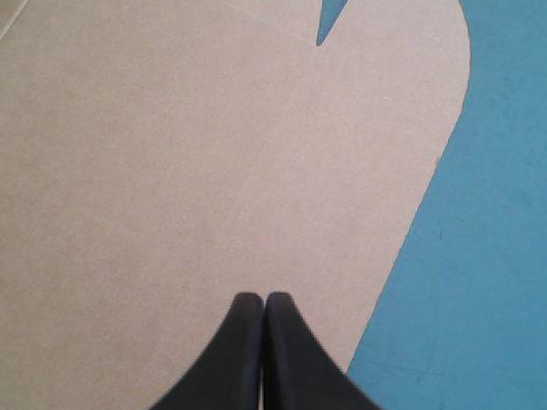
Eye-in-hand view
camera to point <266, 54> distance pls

Roughly 32.9cm.

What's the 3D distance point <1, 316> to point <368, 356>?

Roughly 20.6cm.

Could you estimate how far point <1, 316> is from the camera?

Roughly 28.3cm.

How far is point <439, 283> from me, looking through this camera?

Roughly 30.1cm.

